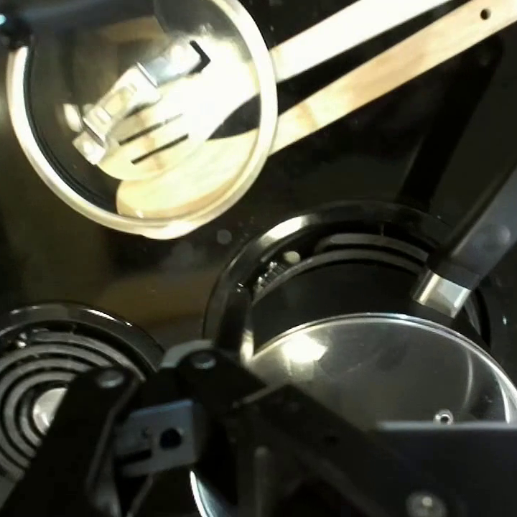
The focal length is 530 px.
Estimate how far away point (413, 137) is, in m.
0.359
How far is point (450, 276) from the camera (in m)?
0.304
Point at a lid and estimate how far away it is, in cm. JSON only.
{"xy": [120, 87], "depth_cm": 31.3}
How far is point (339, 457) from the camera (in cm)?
8.0
